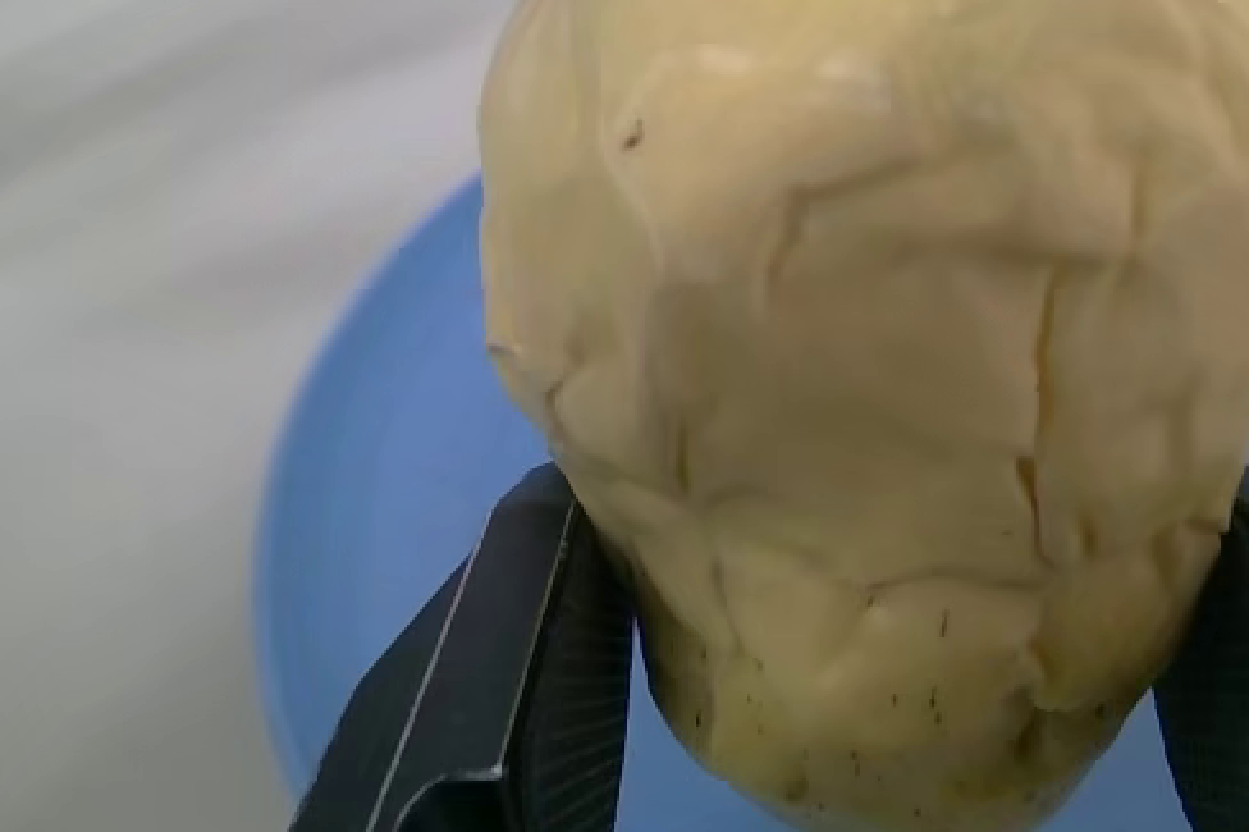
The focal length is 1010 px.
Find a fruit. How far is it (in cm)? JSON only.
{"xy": [912, 336], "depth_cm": 5.6}
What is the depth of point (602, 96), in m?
0.061
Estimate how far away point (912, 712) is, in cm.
6.6
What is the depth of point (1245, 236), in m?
0.060
